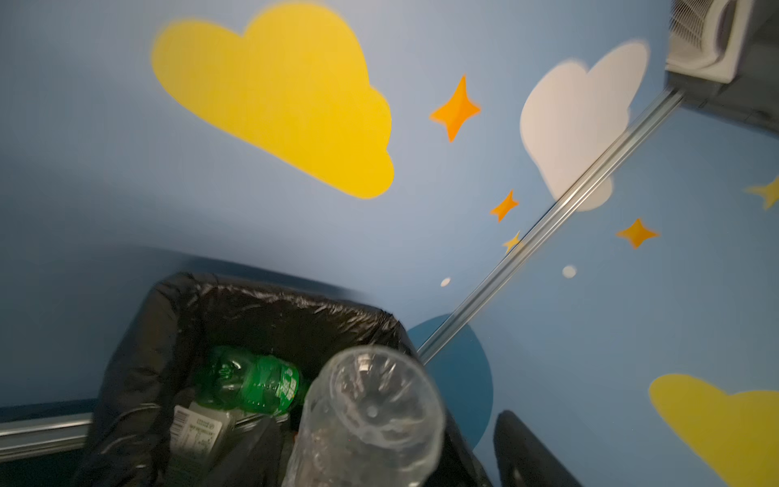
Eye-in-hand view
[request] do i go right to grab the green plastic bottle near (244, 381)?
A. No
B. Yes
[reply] A. No
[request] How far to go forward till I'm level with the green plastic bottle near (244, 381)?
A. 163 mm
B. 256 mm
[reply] A. 163 mm
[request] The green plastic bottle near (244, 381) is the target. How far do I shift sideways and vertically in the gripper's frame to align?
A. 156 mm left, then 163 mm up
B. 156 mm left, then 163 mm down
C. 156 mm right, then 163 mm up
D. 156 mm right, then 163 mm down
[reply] B. 156 mm left, then 163 mm down
